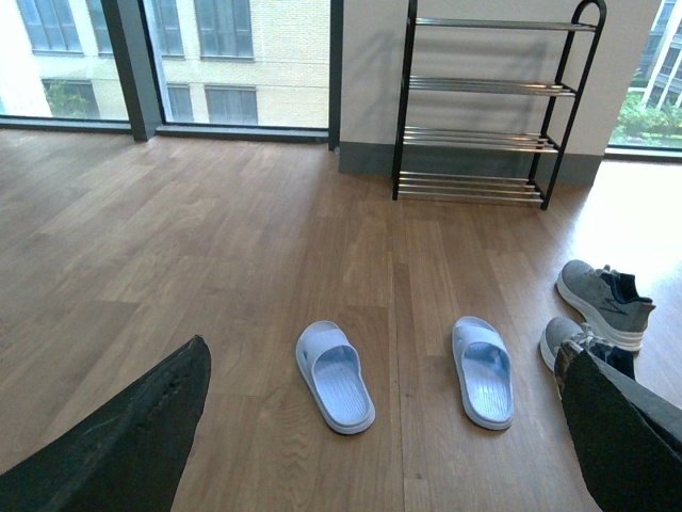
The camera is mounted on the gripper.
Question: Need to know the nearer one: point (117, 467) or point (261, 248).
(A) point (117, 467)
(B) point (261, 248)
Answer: (A) point (117, 467)

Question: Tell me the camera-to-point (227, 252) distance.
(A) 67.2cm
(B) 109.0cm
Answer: (B) 109.0cm

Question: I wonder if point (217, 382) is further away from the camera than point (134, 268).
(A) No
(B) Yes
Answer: (A) No

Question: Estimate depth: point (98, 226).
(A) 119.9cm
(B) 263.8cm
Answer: (A) 119.9cm

